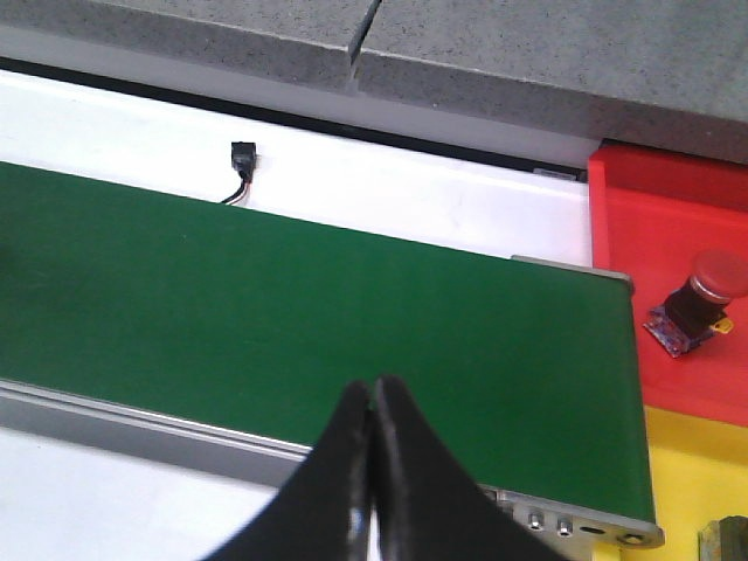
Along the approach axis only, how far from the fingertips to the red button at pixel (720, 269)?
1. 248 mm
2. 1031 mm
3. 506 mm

1

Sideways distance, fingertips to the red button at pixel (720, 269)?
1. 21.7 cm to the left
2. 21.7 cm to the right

2

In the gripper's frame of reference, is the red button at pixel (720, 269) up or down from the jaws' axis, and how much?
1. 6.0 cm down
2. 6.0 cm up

1

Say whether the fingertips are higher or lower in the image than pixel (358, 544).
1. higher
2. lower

1

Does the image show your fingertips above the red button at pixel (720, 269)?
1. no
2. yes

1

